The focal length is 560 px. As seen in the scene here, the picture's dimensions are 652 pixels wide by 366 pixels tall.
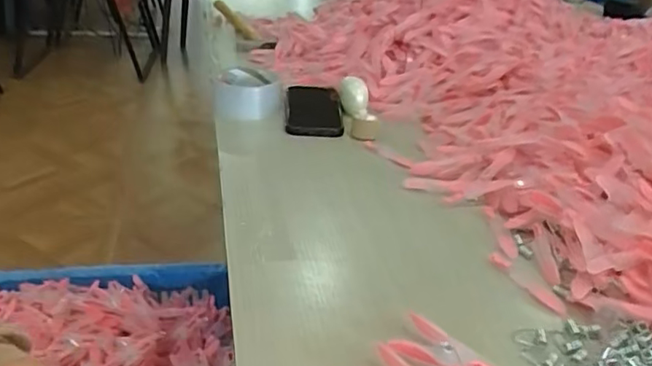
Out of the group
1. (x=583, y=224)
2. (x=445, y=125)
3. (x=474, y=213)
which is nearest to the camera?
(x=583, y=224)

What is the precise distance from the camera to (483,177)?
606 millimetres

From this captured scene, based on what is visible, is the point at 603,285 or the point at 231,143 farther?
the point at 231,143

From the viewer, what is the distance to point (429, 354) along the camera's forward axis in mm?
381

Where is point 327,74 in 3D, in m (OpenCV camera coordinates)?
(0.003, -0.163, 0.849)

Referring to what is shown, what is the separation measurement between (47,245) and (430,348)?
4.923ft

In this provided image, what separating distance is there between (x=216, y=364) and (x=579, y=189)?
0.546 m

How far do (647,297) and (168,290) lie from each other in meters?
0.747

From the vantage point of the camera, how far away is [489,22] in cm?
95.6

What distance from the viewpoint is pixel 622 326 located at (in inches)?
16.37

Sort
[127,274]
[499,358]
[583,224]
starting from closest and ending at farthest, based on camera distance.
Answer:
[499,358] → [583,224] → [127,274]

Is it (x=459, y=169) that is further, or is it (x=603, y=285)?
(x=459, y=169)

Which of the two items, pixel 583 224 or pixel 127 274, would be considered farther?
pixel 127 274

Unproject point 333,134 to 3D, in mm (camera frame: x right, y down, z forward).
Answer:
(10, -60, 699)

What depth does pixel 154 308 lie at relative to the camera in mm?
892

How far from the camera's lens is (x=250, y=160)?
0.623 metres

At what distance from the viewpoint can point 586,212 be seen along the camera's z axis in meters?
0.511

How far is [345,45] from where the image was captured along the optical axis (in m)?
0.911

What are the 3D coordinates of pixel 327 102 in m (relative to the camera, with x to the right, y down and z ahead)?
(0.003, -0.116, 0.809)

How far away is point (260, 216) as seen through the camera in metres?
0.523

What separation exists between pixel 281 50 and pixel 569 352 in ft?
2.265

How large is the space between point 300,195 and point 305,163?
2.99 inches

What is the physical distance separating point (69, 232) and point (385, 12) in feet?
3.778
